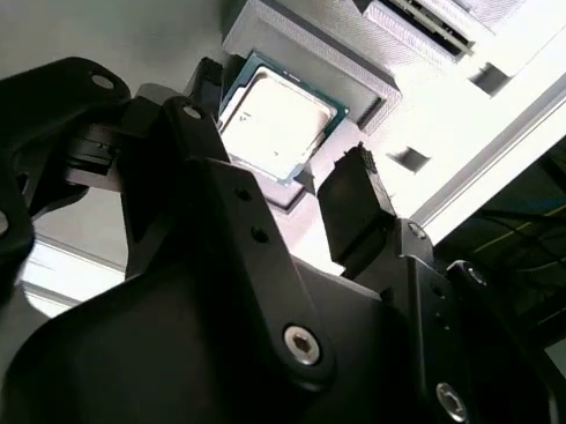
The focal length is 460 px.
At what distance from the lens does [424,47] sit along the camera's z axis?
12.7 cm

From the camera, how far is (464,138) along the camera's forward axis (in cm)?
18.4

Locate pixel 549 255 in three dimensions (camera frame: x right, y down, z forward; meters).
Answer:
(0.804, 0.133, 1.438)

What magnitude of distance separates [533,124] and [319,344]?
0.150 m

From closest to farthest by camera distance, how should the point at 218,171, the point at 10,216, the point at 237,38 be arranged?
the point at 10,216
the point at 218,171
the point at 237,38

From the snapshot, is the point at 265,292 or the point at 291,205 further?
the point at 291,205

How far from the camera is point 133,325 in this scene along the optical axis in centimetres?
6.5

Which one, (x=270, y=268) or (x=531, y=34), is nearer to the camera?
(x=270, y=268)

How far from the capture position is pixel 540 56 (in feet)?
0.539

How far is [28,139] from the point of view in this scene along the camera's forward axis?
0.252 ft

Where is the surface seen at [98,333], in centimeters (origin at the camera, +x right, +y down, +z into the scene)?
(-2.5, 1.7, 6.1)

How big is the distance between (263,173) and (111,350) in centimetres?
11.1

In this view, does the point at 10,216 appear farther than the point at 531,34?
No

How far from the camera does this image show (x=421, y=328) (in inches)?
3.49

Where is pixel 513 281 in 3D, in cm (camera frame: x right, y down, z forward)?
(73.2, 22.1, 150.7)

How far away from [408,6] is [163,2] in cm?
7.2

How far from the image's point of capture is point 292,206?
17.7 cm

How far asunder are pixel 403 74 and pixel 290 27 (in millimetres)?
47

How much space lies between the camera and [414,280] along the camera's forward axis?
0.102 m

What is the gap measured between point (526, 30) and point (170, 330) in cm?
15.5

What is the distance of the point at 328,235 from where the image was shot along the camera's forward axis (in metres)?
0.148

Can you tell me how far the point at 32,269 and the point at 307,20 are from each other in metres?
0.176

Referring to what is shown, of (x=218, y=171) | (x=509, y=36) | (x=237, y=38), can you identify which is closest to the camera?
(x=218, y=171)
